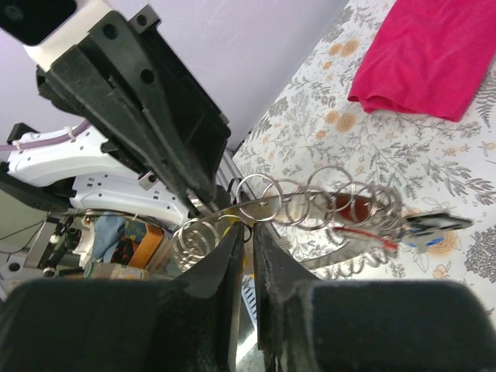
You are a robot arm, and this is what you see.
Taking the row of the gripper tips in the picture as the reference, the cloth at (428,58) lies above it.
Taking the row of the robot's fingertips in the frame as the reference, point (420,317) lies below it.
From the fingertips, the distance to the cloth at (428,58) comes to 17.6 inches.
